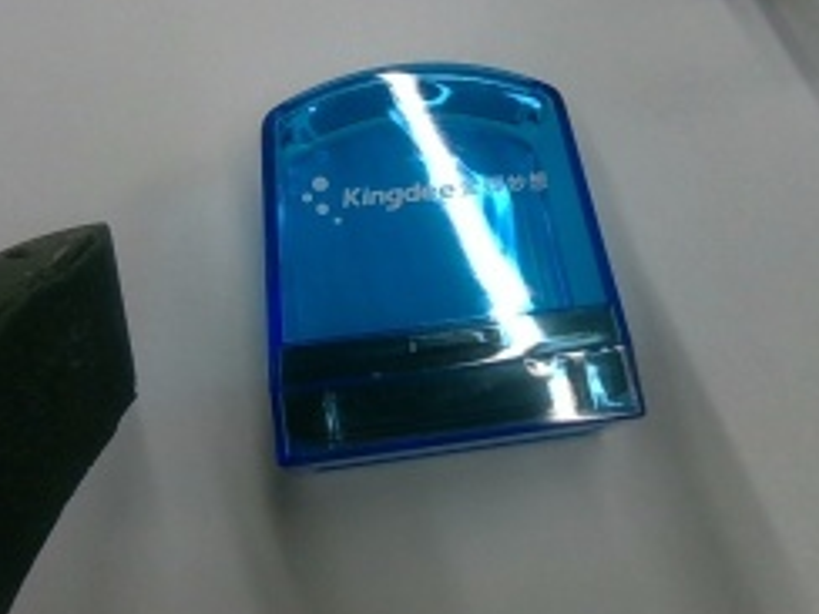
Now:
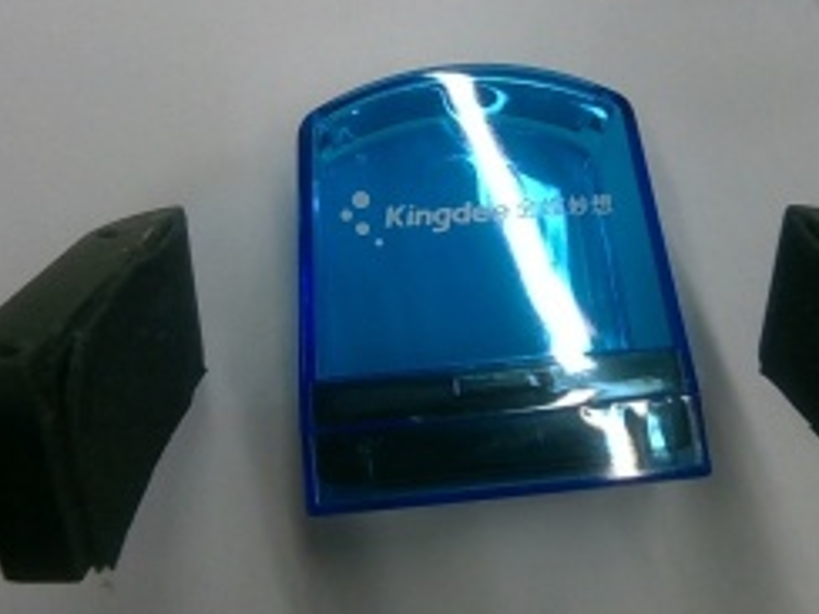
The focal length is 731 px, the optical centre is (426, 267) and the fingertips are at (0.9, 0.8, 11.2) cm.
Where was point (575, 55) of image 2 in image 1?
[514, 57]
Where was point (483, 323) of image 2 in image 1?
[432, 290]
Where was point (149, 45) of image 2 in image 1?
[120, 58]
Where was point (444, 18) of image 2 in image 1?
[395, 27]
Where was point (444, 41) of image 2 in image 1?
[395, 47]
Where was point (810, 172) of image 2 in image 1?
[730, 156]
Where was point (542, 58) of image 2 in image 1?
[483, 59]
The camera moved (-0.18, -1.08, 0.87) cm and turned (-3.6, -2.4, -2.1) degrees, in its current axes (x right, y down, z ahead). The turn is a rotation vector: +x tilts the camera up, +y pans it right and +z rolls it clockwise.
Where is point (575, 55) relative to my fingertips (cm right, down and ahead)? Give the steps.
Same point in image 1: (514, 57)
Lens distortion: small
Without the rotation = (514, 57) rotated by (3.6, 2.4, 2.1) degrees = (556, 9)
Disparity in y = 9 − 55 = -46 px
Pixels from centre = 9 − 267 = -258 px
Depth = (focal length × move down − pixels from centre × move ahead) ÷ disparity = (731 × (-1.08) − (-258) × 0.87) ÷ (-46) = (-789.48 − (-224.46)) ÷ (-46) = -565.02 ÷ (-46) = 12.3 cm
Right of the camera = (x − centre x) × depth ÷ focal length = (575 − 426) × 12.3 ÷ 731 = 2.5 cm
Down from the camera = (y − centre y) × depth ÷ focal length = (55 − 267) × 12.3 ÷ 731 = -3.6 cm
From the fingertips = (right, down, depth) − fingertips = (2.5, -3.6, 12.3) − (0.9, 0.8, 11.2) = (1.6, -4.4, 1.1) cm
Is that point where the fingertips would close? no
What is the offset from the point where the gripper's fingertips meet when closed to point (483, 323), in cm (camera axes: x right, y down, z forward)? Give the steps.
Same point in image 1: (432, 290)
Lens distortion: small
Without the rotation = (432, 290) rotated by (3.6, 2.4, 2.1) degrees = (463, 245)
Disparity in y = 245 − 323 = -78 px
Pixels from centre = 245 − 267 = -22 px
Depth = (focal length × move down − pixels from centre × move ahead) ÷ disparity = (731 × (-1.08) − (-22) × 0.87) ÷ (-78) = (-789.48 − (-19.14)) ÷ (-78) = -770.34 ÷ (-78) = 9.9 cm
Right of the camera = (x − centre x) × depth ÷ focal length = (483 − 426) × 9.9 ÷ 731 = 0.8 cm
Down from the camera = (y − centre y) × depth ÷ focal length = (323 − 267) × 9.9 ÷ 731 = 0.8 cm
From the fingertips = (right, down, depth) − fingertips = (0.8, 0.8, 9.9) − (0.9, 0.8, 11.2) = (-0.1, 0.0, -1.3) cm
Is that point where the fingertips would close? yes
